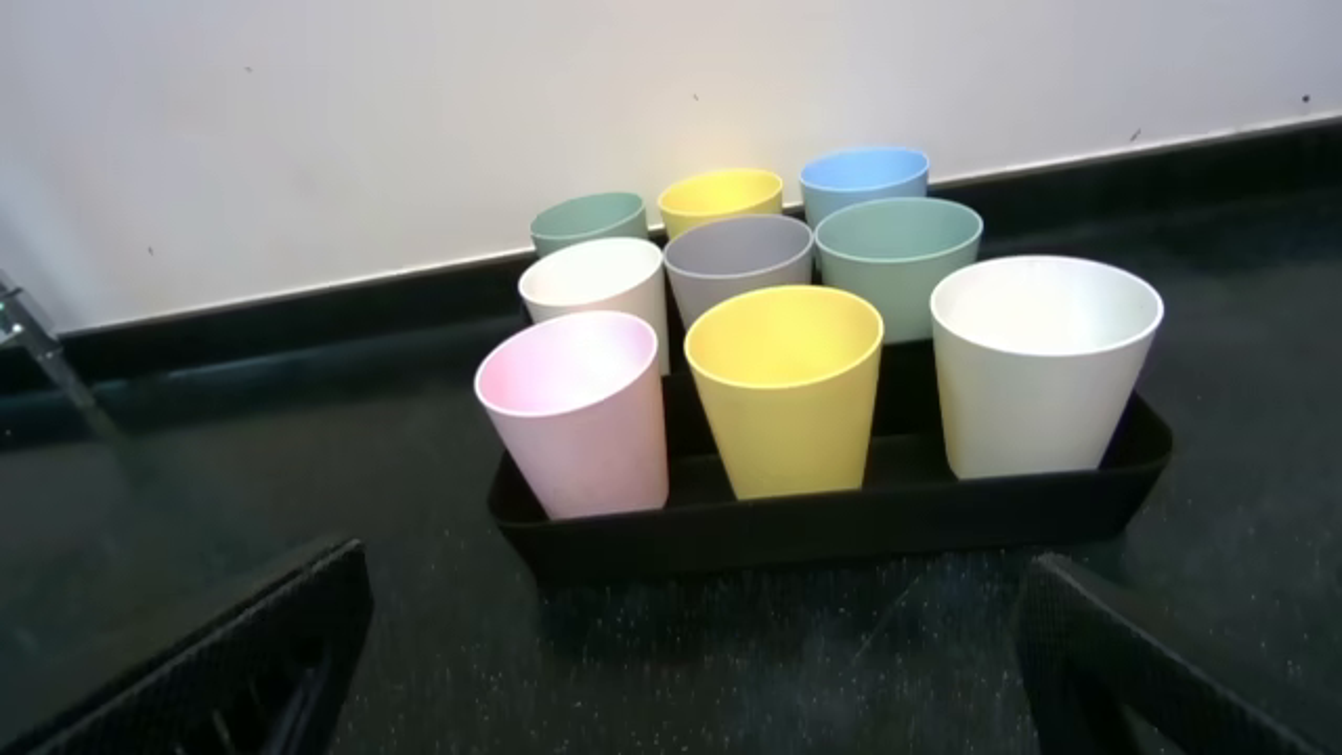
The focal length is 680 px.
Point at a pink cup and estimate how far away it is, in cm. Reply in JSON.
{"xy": [567, 378], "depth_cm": 31.6}
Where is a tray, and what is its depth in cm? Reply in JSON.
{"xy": [919, 512], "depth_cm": 26.6}
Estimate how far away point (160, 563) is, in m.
0.371
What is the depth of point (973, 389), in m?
0.257
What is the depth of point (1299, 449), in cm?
28.1
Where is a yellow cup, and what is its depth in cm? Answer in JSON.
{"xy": [785, 342], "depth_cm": 30.9}
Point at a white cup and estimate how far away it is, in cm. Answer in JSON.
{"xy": [1045, 321], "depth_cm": 28.7}
